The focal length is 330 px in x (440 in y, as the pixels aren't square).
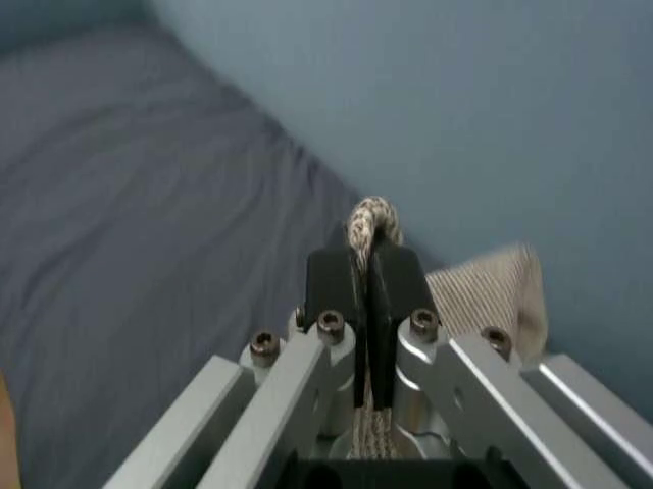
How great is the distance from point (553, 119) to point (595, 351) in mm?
246

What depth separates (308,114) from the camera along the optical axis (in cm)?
72.2

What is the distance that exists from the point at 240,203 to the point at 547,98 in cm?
44.8

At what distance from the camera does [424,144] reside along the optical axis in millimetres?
529

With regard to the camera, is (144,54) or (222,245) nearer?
(222,245)

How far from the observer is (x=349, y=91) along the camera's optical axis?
609mm

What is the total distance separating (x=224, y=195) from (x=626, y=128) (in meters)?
0.539

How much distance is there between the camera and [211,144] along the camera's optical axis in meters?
0.664

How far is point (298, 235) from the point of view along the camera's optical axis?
53.0cm

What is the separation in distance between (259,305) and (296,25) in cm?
43.4

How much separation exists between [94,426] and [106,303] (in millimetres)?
132

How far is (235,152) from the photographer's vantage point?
0.655 meters

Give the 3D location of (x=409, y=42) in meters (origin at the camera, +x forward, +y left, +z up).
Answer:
(0.486, -0.127, 0.223)

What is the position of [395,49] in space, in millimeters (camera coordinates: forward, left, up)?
(508, -110, 225)

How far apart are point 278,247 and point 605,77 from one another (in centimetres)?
42.0

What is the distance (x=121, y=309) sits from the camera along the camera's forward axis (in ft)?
1.464

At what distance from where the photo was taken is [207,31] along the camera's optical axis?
0.925 metres

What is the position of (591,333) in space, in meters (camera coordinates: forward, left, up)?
(0.438, -0.357, -0.089)

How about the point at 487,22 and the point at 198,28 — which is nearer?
the point at 487,22

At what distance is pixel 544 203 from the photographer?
42.6 centimetres

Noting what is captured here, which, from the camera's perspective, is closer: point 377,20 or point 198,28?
point 377,20

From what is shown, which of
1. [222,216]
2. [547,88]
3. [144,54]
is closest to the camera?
[547,88]

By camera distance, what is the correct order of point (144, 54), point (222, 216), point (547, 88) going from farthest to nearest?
point (144, 54)
point (222, 216)
point (547, 88)
